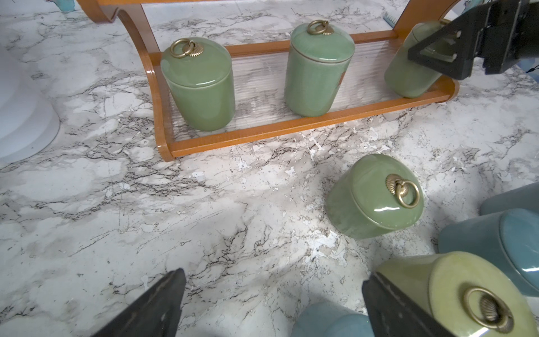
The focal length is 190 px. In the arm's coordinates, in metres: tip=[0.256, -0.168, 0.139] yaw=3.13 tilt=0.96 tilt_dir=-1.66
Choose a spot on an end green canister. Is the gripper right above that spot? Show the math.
End green canister: at (408, 76)
Going straight down, the gripper lands at: (258, 278)
Gap right in the picture ≈ 0.216 m
Gap up in the picture ≈ 0.257 m
Picture right, in the arm's axes = (cos(yaw), sin(yaw)) = (cos(3.13), sin(3.13)) = (-1.000, 0.012)
Picture up, in the arm's axes = (-sin(yaw), cos(yaw)) = (-0.012, -1.000)
Move = gap right × picture right + gap up × picture up = 0.216 × (-1.000, 0.012) + 0.257 × (-0.012, -1.000) = (-0.219, -0.254) m
Goal = tip + move = (0.256, -0.168) + (-0.219, -0.254) = (0.037, -0.422) m
Length of the move = √((-0.219)² + (-0.254)²) = 0.335 m
Lined up (within 0.02 m)? 0.335 ≥ 0.02, so no
